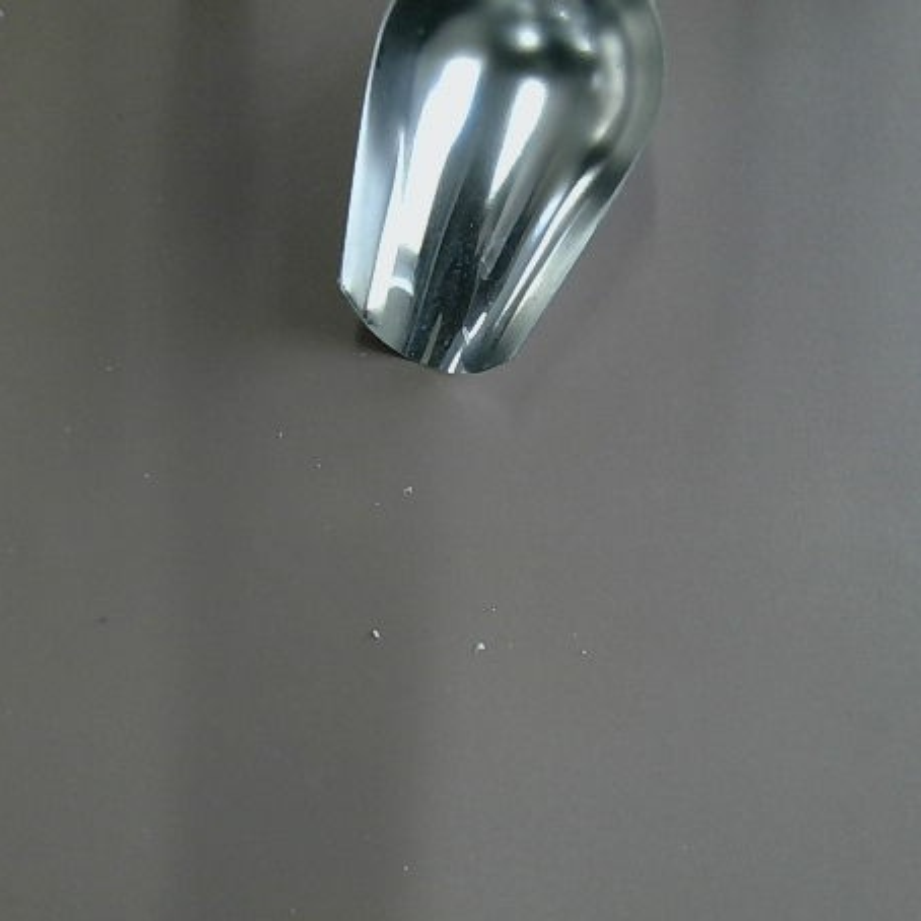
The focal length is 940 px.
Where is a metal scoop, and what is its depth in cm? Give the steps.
Pixel: (512, 110)
Opposite edges: (358, 157), (613, 196)
Apparent size = √((613 − 358)² + (196 − 157)²) = 258 px
True size ≈ 8.8 cm
Depth = focal length × true size / apparent size = 940 × 8.8 / 258 = 32.1 cm
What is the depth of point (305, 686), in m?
0.35
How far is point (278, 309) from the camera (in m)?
0.35
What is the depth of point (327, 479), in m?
0.35
